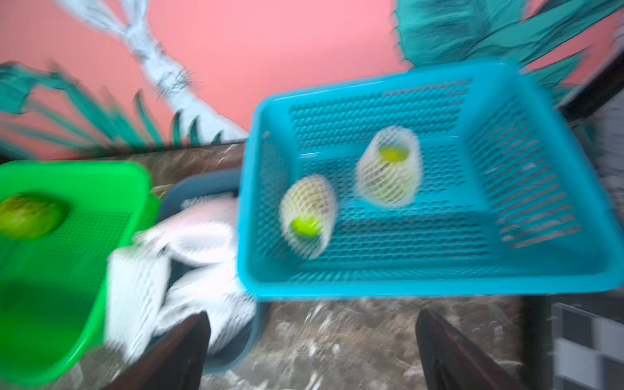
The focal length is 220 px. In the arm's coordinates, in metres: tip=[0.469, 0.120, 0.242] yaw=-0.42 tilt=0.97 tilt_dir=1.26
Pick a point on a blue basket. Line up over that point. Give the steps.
Blue basket: at (508, 225)
Going straight down, the gripper lands at: (338, 327)
Gap right in the image ≈ 0.228 m
Gap up in the image ≈ 0.110 m
Image right, in the arm's axes = (cos(yaw), sin(yaw)) = (cos(-0.42), sin(-0.42)) = (0.913, -0.408)
Image up, in the arm's axes = (-sin(yaw), cos(yaw)) = (0.408, 0.913)
Move = gap right * image right + gap up * image up = 0.228 * (0.913, -0.408) + 0.110 * (0.408, 0.913) = (0.253, 0.007) m
Target = tip + move = (0.469, 0.120) + (0.253, 0.007) = (0.722, 0.127) m
Distance to move = sqrt(0.253^2 + 0.007^2) = 0.253 m
Lined up to begin with (within 0.02 m)? 0.253 >= 0.02, so no
